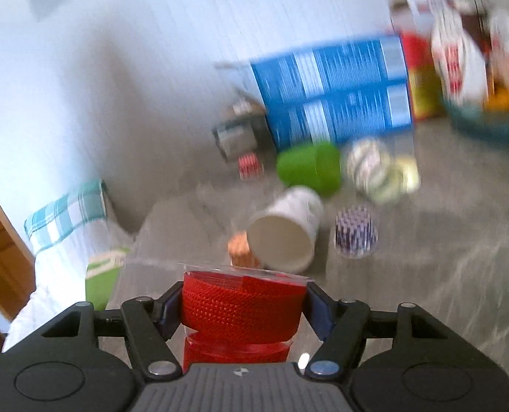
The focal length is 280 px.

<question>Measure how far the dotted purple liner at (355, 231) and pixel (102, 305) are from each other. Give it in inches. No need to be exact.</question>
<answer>About 18 inches, straight-line.</answer>
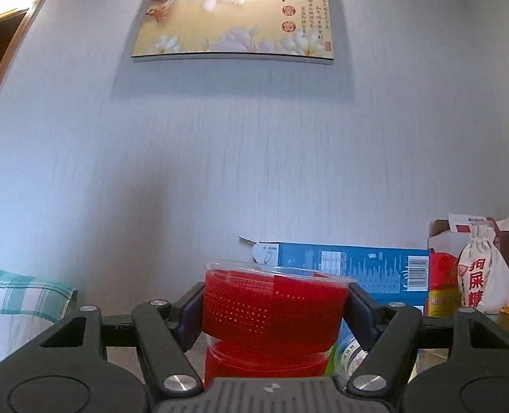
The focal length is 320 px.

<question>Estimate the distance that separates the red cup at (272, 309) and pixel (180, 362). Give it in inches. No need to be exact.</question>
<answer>That's roughly 2 inches.</answer>
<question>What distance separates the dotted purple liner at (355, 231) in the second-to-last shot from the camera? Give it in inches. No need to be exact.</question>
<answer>The camera is 10 inches from the dotted purple liner at (355, 231) in the second-to-last shot.</answer>
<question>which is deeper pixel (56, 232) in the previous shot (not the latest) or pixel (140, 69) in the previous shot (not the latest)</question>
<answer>Pixel (56, 232) in the previous shot (not the latest), I'd say.</answer>
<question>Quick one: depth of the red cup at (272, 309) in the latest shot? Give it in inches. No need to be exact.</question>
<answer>Depth: 4 inches.</answer>
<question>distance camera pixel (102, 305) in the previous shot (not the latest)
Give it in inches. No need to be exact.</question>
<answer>Depth: 17 inches.</answer>
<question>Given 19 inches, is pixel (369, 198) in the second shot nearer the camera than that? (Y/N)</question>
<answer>N</answer>
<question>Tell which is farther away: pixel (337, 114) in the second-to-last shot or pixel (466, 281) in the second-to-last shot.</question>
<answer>Pixel (337, 114) in the second-to-last shot sits farther back.</answer>
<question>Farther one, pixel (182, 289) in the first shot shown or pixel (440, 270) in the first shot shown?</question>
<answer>Farther: pixel (440, 270) in the first shot shown</answer>
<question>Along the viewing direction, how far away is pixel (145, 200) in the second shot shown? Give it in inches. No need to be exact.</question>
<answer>It's roughly 35 inches from the lens.</answer>
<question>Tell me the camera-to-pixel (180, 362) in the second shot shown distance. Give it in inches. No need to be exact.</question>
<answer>The depth is 3 inches.</answer>
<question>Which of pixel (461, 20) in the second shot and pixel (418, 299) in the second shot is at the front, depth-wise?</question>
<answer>Pixel (418, 299) in the second shot is closer.</answer>
